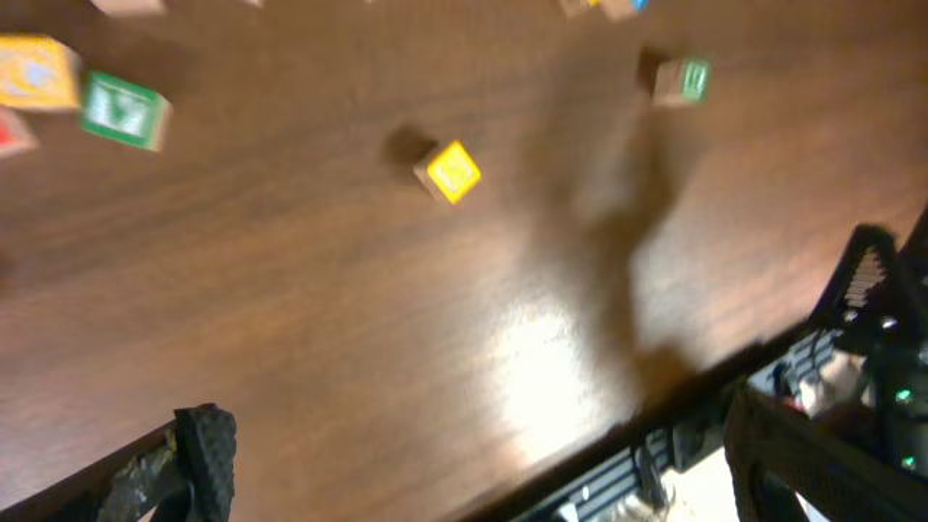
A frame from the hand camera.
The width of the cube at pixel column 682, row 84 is 4.2 cm.
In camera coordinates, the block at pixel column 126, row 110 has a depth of 24.1 cm.
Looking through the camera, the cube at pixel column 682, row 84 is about 40.0 cm away.
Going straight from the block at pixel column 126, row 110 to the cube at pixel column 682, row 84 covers 40.1 cm.
